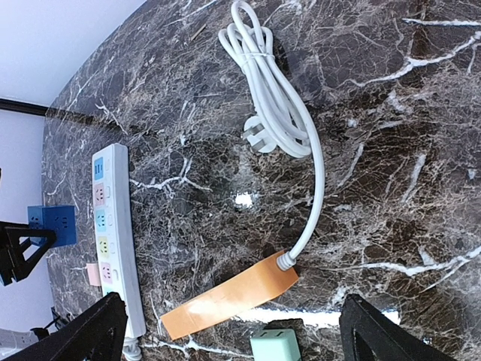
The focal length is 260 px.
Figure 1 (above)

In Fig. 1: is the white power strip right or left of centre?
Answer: left
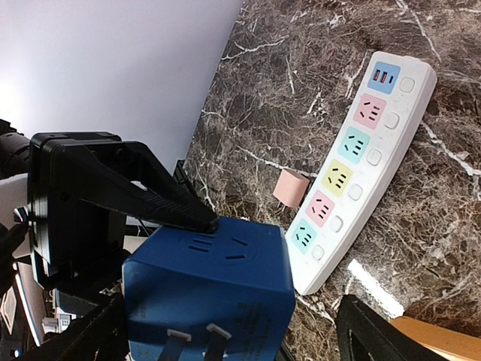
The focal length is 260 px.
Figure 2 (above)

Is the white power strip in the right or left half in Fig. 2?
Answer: right
